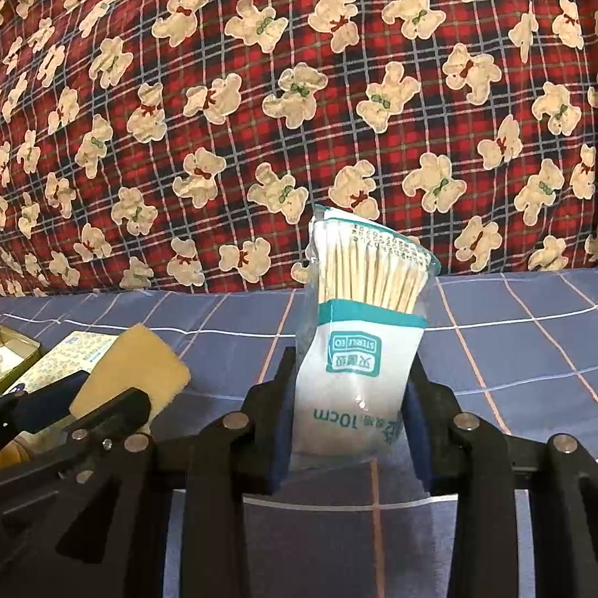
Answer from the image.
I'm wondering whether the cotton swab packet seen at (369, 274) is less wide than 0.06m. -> Yes
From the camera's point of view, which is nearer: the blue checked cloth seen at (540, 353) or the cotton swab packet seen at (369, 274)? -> cotton swab packet
